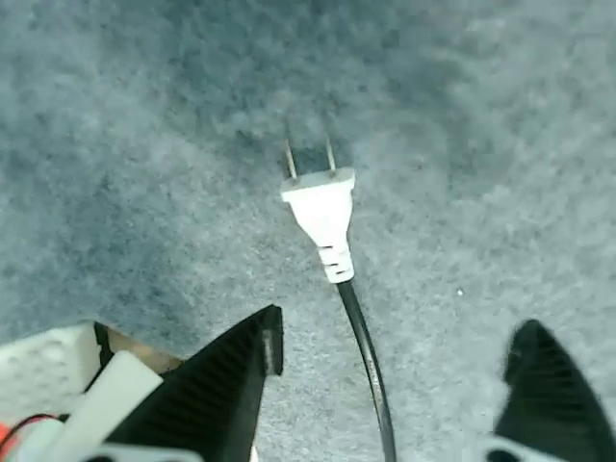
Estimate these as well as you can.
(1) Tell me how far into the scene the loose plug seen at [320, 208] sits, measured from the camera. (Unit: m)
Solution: 0.139
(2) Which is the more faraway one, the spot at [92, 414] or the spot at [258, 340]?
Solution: spot at [92, 414]
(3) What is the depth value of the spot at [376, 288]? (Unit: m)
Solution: 0.161
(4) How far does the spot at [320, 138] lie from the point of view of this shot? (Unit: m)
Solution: 0.137
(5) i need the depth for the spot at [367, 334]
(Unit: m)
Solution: 0.170
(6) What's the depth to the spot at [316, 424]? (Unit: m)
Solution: 0.194
